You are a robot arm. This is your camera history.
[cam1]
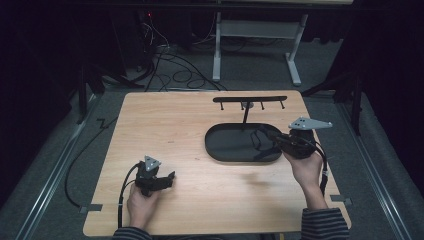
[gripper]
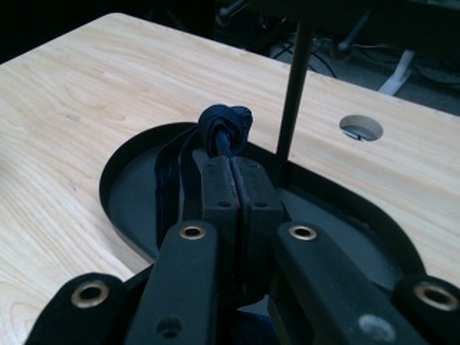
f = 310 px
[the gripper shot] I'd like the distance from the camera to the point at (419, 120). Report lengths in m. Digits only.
0.399
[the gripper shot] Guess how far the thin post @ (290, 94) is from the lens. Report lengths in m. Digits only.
0.236
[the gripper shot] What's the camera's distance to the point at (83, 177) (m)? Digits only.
0.333
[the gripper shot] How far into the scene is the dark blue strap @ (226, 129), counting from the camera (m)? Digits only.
0.135
